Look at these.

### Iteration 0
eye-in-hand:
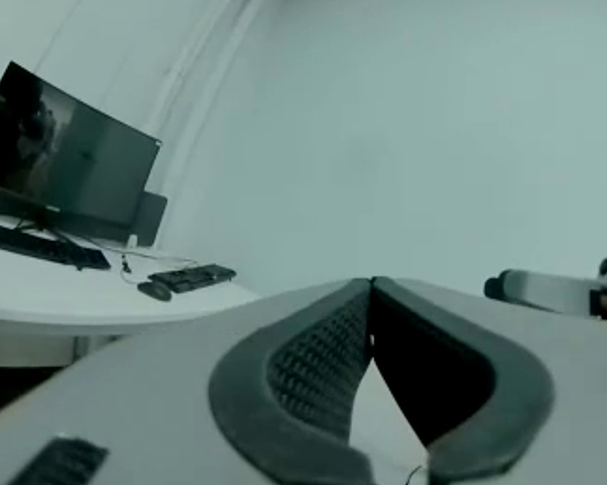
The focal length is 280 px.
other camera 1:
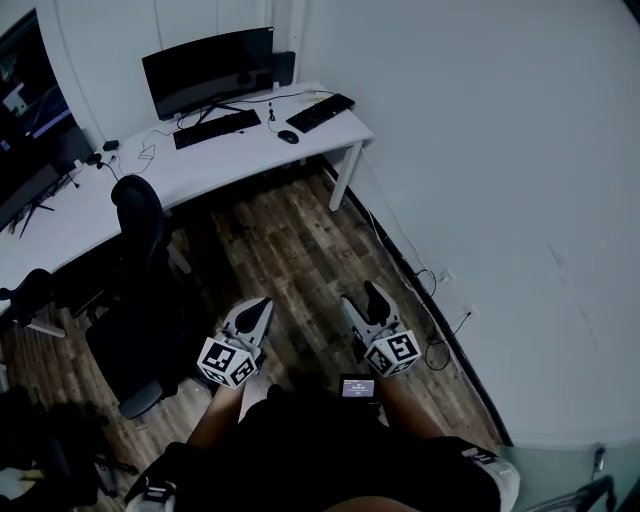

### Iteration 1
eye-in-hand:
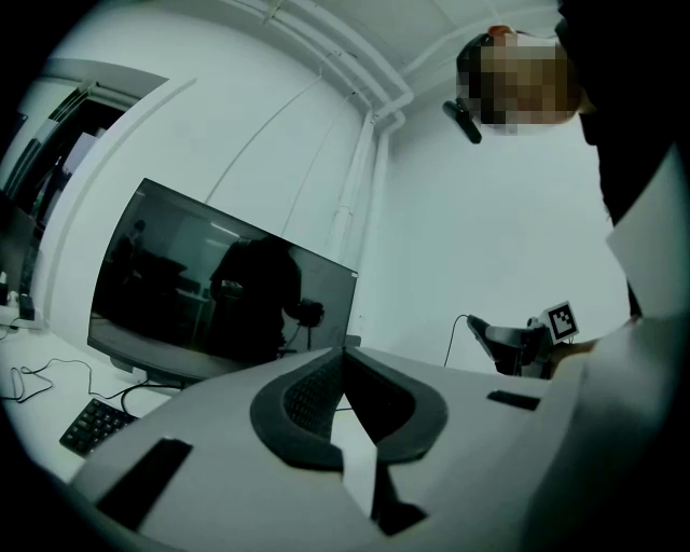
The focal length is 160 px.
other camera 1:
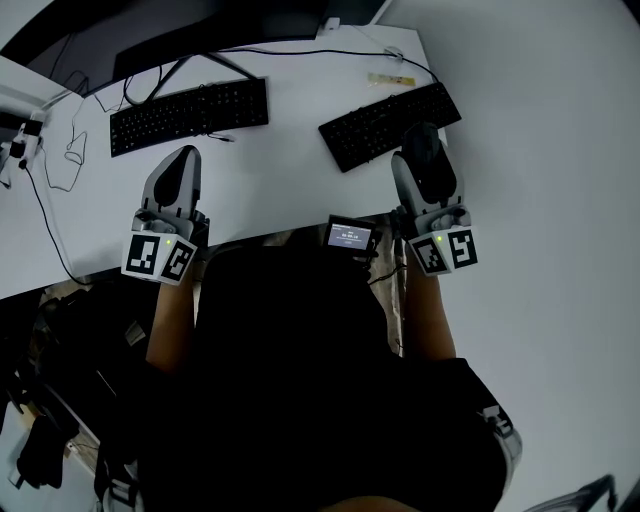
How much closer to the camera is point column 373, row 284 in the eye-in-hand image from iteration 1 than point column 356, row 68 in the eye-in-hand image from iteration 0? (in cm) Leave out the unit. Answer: 27.0
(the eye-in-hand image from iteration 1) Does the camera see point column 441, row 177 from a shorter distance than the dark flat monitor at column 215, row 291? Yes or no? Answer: no
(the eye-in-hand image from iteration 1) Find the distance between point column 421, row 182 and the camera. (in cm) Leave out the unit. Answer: 107.0
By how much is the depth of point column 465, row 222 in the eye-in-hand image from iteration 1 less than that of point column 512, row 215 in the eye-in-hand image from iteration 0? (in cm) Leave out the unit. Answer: 12.7
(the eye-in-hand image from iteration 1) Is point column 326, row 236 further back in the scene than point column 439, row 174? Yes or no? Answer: no
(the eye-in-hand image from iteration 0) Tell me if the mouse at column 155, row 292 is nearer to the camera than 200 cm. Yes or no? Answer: yes
